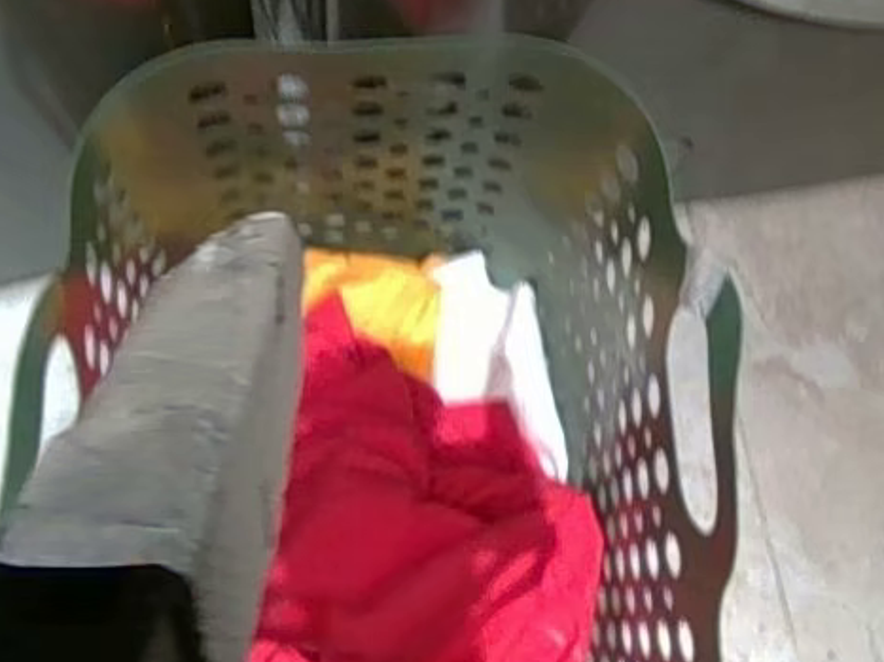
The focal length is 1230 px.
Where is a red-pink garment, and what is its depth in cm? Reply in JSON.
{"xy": [436, 558], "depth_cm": 67.1}
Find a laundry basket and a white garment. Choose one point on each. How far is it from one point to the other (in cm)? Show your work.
Laundry basket: pixel (436, 146), depth ~ 69.7 cm
White garment: pixel (487, 350), depth ~ 81.7 cm
Offset across the image ~ 12.5 cm
Depth offset = 81.7 - 69.7 = 12.0 cm
Distance = sqrt(offset across the image**2 + depth offset**2) = sqrt(12.5**2 + 12.0**2) = 17.3 cm
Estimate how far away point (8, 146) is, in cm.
66.0
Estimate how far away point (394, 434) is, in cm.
71.2
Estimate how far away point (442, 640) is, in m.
0.673
